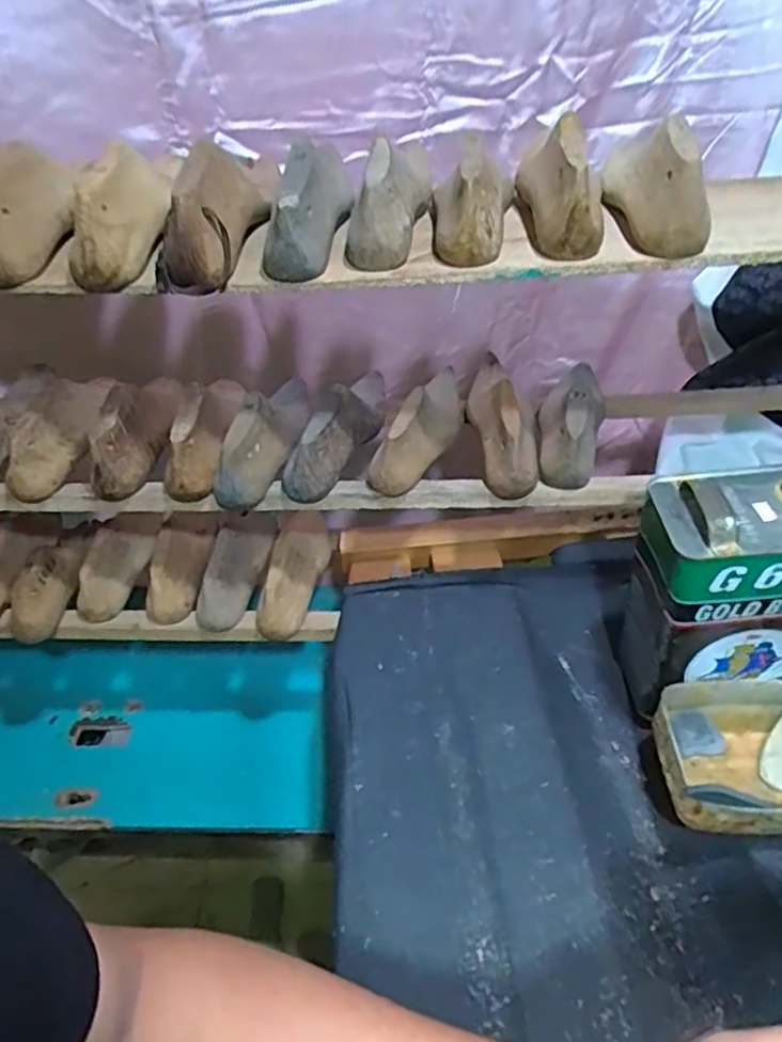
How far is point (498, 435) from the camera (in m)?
0.757
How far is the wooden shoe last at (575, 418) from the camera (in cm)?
75.5
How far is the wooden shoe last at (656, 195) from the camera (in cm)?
58.5
